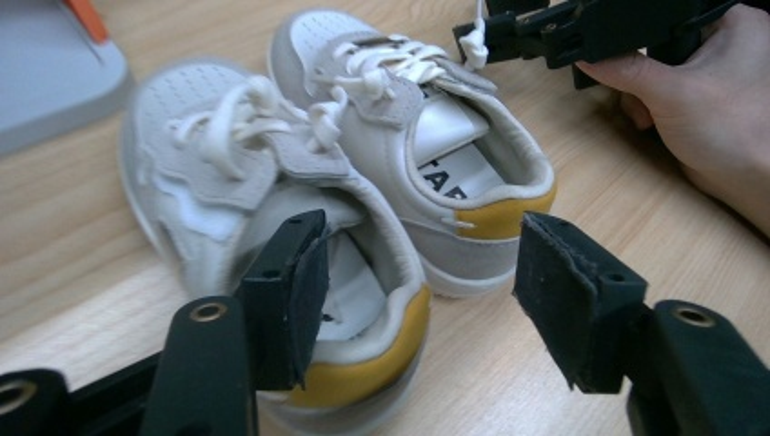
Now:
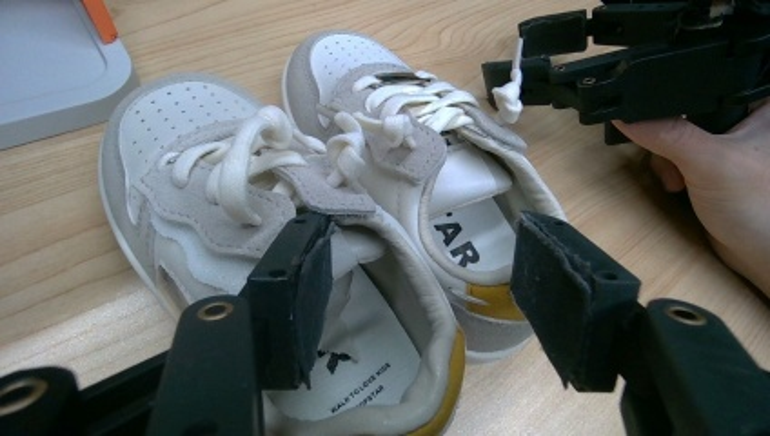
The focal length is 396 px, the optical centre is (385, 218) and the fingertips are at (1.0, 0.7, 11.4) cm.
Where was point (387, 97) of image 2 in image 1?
[365, 58]
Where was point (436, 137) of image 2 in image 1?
[413, 86]
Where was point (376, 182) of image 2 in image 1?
[363, 134]
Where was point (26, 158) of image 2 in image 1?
[40, 156]
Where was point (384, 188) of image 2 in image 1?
[370, 138]
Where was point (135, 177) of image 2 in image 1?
[145, 142]
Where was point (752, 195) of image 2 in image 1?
[711, 116]
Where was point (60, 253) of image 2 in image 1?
[86, 236]
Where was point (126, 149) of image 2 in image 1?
[141, 121]
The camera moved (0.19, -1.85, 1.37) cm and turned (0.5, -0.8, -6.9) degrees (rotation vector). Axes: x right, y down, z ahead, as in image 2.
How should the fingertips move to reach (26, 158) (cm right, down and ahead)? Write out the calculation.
In image 1: (40, 156)
Lens distortion: small
With the camera's turn undone = (40, 156) rotated by (-0.5, 0.8, 6.9) degrees = (60, 120)
Disparity in y = 120 − 158 = -38 px
Pixels from centre = 120 − 218 = -98 px
Depth = (focal length × move down − pixels from centre × move ahead) / disparity = (396 × (-1.85) − (-98) × 1.37) / (-38) = (-732.6 − (-134.26)) / (-38) = -598.34 / (-38) = 15.7 cm
Right of the camera ≈ -14.4 cm
Down from the camera ≈ -2.4 cm
Offset = (right, down, depth) − fingertips = (-14.4, -2.4, 15.7) − (1.0, 0.7, 11.4) = (-15.4, -3.1, 4.3) cm
Would closing now pinch that exact spot? no
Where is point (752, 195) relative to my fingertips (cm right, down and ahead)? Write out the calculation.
In image 1: (711, 116)
Lens distortion: small
With the camera's turn undone = (711, 116) rotated by (-0.5, 0.8, 6.9) degrees = (730, 159)
Disparity in y = 159 − 195 = -36 px
Pixels from centre = 159 − 218 = -59 px
Depth = (focal length × move down − pixels from centre × move ahead) / disparity = (396 × (-1.85) − (-59) × 1.37) / (-36) = (-732.6 − (-80.83)) / (-36) = -651.77 / (-36) = 18.1 cm
Right of the camera ≈ 17.0 cm
Down from the camera ≈ -1.1 cm
Offset = (right, down, depth) − fingertips = (17.0, -1.1, 18.1) − (1.0, 0.7, 11.4) = (16.0, -1.8, 6.7) cm
Would closing now pinch that exact spot? no
